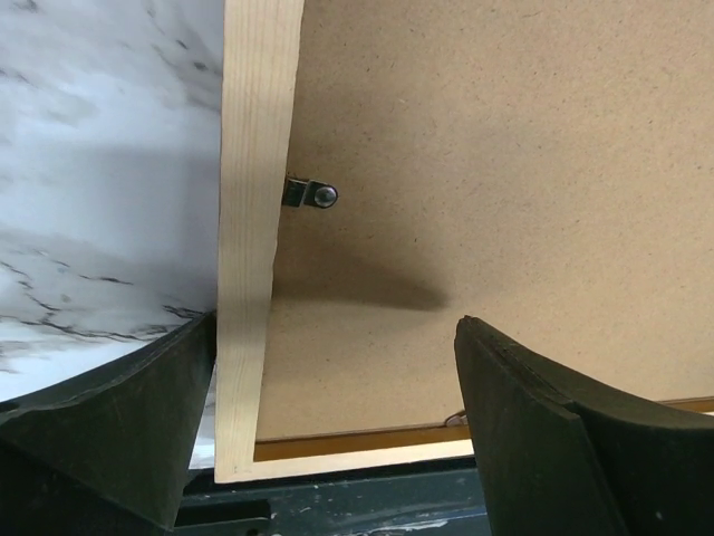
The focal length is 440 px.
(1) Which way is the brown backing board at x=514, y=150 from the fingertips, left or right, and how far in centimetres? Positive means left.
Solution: -5.4
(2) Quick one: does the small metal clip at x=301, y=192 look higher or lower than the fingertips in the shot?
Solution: higher
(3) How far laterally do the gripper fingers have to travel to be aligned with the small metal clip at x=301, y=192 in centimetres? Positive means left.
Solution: 1.0
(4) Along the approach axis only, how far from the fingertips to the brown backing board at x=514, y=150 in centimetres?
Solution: 3.2
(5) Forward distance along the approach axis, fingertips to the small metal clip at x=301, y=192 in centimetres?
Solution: 1.5
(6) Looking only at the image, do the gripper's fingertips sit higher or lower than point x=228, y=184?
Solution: lower
